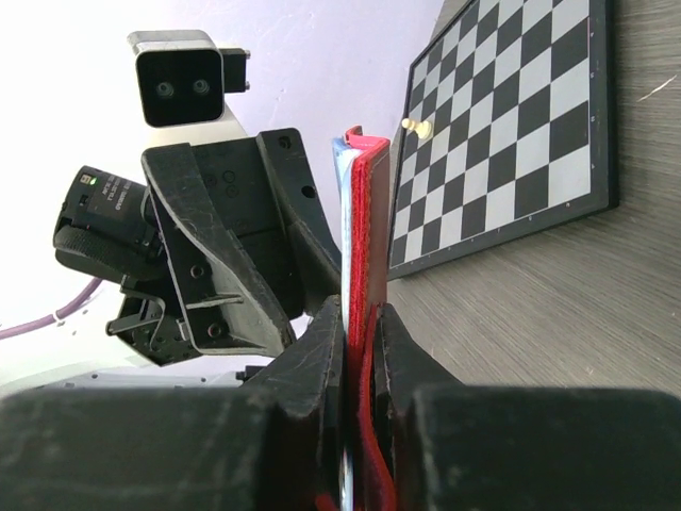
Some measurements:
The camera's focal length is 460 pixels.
From the camera's point of view, which is nearer: point (202, 60) or point (634, 217)?
Answer: That's point (202, 60).
How much is the distance from point (586, 287) to point (202, 60)?
Answer: It's about 10.6 inches.
Hey, which is nearer the camera, point (594, 143) or point (311, 223)?
Answer: Pretty sure it's point (311, 223).
distance from camera to point (610, 245)?
Answer: 11.3 inches.
